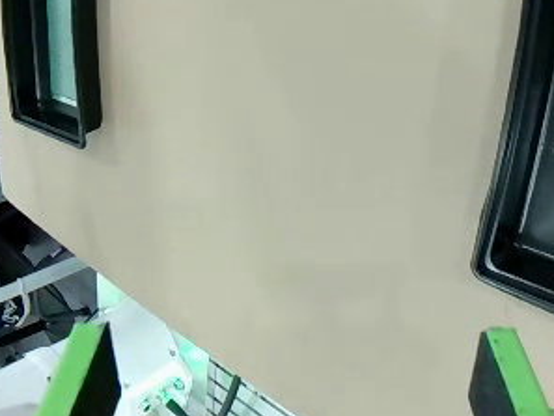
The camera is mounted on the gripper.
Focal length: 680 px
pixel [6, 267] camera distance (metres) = 2.462
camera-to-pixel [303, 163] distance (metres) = 0.441
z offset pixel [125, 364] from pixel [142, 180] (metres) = 0.244
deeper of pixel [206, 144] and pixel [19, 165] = pixel [19, 165]
